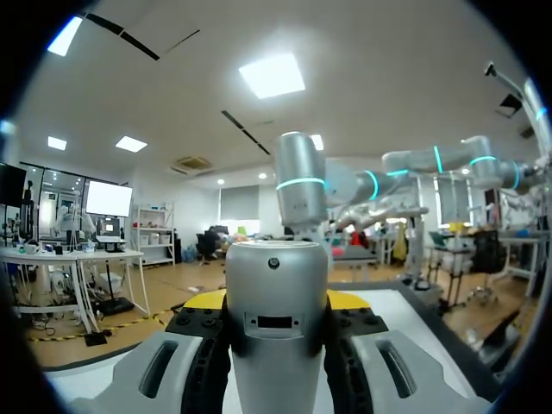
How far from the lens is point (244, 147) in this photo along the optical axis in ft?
11.281

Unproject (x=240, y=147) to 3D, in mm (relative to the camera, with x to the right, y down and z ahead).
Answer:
(-793, -1318, 3404)

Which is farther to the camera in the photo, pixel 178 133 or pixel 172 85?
pixel 178 133

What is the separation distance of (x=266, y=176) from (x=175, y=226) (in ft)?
10.012

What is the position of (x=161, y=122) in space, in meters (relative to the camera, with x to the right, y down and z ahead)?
(-1.861, -1.425, 2.170)

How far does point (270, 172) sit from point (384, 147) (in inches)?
114.94

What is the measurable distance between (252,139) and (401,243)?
3.892 metres

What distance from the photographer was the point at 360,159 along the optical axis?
379.5 centimetres

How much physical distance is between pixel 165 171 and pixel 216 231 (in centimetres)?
257.0

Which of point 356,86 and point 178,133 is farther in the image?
point 178,133

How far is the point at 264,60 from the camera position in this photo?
1.312m

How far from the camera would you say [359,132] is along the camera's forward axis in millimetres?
2776

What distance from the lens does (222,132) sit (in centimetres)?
278.5

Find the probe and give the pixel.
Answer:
[276,319]

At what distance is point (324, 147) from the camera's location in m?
3.481

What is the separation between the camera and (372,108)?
2.054m

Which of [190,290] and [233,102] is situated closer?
[233,102]

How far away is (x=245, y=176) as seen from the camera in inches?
196.06
